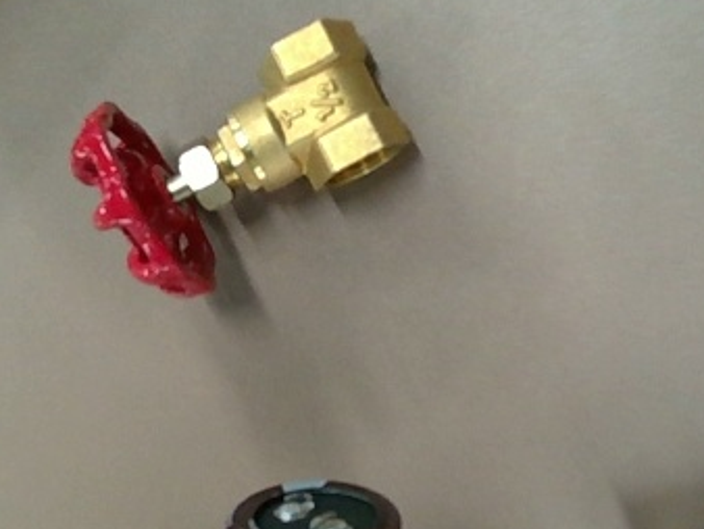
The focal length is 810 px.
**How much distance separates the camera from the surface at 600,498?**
Approximately 0.204 meters.

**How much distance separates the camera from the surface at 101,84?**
Approximately 0.240 meters.

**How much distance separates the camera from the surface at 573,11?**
Approximately 0.197 meters.

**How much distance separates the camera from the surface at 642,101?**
Approximately 0.194 meters.

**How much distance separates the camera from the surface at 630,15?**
Approximately 0.194 meters.

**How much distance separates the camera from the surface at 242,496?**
Approximately 0.237 meters.

